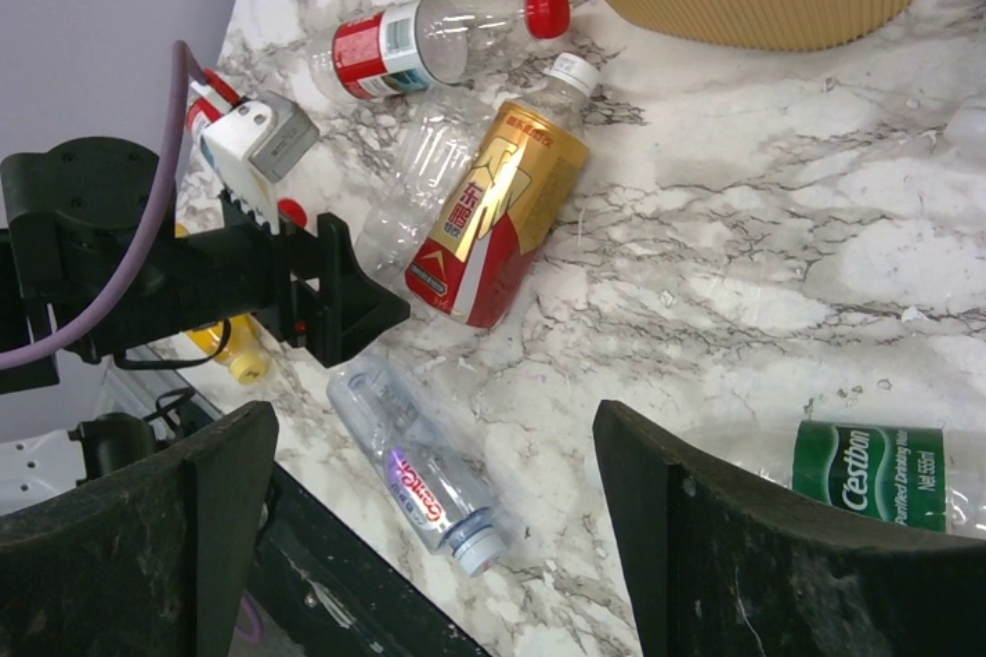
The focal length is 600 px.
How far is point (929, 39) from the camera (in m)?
0.302
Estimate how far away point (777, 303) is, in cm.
33.4
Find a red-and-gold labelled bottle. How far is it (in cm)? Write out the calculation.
Position in the image: (473, 259)
Edges: (444, 313), (586, 63)
Size in the image = √((586 - 444)² + (313 - 63)²) = 288 px
Real size ≈ 17.9 cm
Distance from the camera = focal length · real size / size in the image = 600 · 17.9 / 288 = 37.3 cm
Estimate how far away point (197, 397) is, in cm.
67.0
